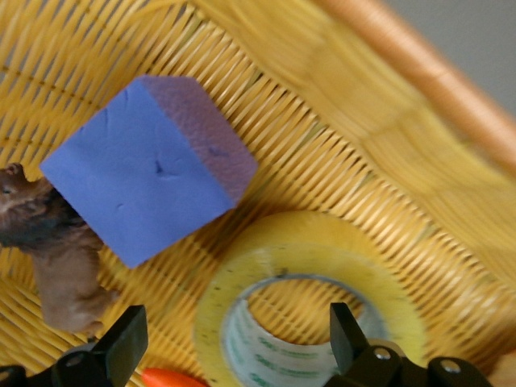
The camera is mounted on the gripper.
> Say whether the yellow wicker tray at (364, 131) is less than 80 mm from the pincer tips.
No.
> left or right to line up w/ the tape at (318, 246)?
Right.
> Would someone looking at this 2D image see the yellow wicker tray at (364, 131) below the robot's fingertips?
No.
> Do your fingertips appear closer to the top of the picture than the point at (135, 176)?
No.
